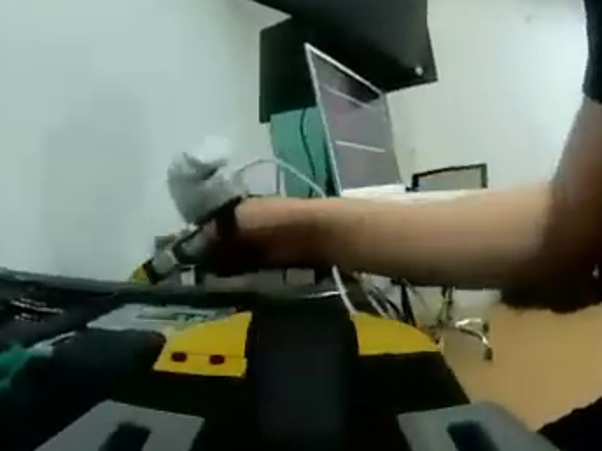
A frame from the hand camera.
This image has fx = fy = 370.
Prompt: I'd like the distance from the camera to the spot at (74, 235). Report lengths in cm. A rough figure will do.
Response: 81 centimetres.

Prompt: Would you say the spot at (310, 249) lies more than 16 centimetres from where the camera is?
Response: Yes.

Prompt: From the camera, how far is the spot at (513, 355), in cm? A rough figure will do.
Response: 155 centimetres.

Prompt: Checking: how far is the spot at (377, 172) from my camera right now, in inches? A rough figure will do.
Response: 27 inches.

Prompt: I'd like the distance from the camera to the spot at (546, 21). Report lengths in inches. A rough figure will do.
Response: 80 inches.

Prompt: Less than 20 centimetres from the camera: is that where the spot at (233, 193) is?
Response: No.

